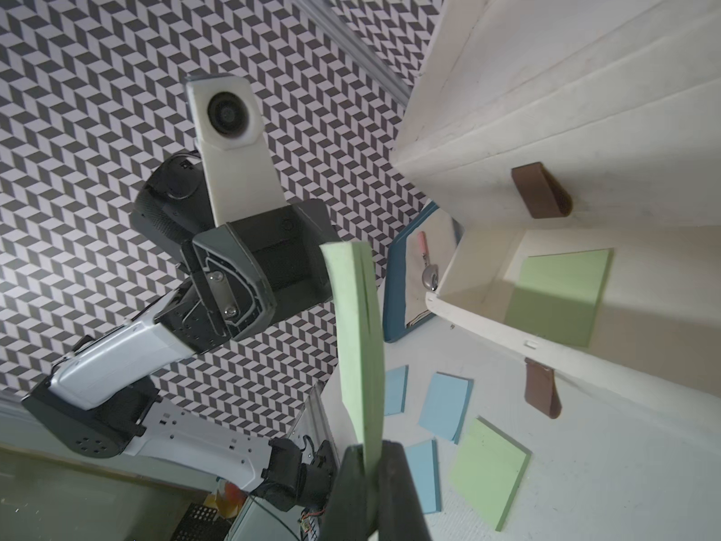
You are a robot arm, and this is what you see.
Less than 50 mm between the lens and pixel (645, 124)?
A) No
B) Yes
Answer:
A)
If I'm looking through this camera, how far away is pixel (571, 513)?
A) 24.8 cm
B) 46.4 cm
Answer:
A)
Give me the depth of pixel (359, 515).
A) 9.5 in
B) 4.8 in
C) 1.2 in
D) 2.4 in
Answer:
D)
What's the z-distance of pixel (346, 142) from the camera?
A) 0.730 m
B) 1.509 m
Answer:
A)
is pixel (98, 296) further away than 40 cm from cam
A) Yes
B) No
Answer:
A)
